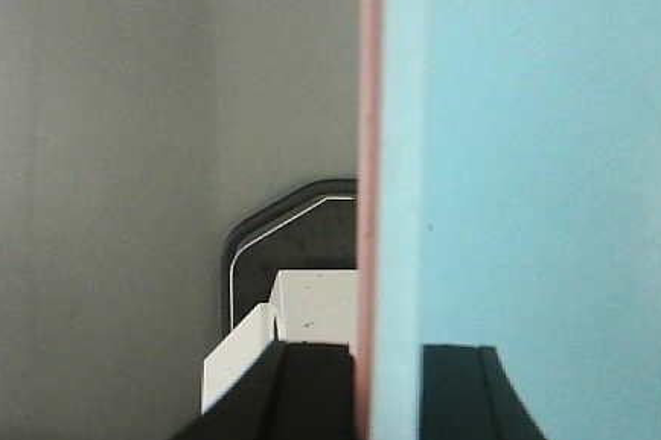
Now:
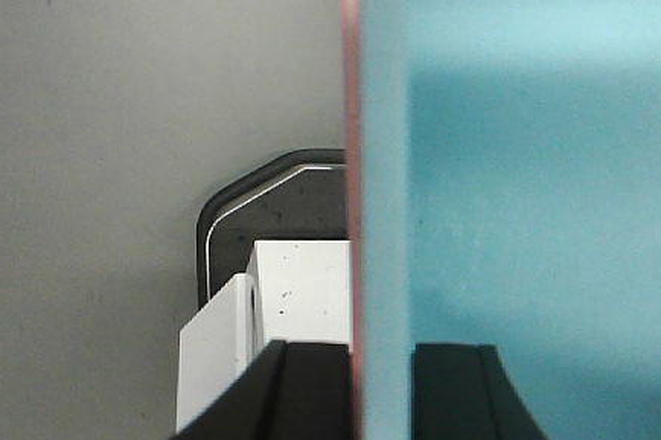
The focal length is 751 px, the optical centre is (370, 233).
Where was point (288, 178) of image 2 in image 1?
[311, 208]
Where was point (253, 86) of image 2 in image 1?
[277, 120]
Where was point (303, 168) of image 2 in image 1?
[326, 198]
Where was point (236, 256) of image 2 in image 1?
[260, 286]
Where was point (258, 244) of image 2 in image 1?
[281, 274]
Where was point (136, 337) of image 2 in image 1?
[160, 367]
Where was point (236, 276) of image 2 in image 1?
[259, 305]
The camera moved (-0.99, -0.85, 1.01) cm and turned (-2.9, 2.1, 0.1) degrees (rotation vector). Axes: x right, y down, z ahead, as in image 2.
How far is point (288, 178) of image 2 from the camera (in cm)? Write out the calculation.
Match in image 1: (311, 208)
Lens distortion: small
With the camera's turn undone = (311, 208) rotated by (2.9, -2.1, -0.1) degrees = (283, 170)
Disparity in y = 170 - 178 = -8 px, too small to triangulate
Estimated depth ~ 104.1 cm
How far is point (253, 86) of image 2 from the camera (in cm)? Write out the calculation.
Match in image 1: (277, 120)
Lens distortion: small
With the camera's turn undone = (277, 120) rotated by (2.9, -2.1, -0.1) degrees = (248, 80)
Disparity in y = 80 - 86 = -6 px, too small to triangulate
Estimated depth ~ 101.3 cm
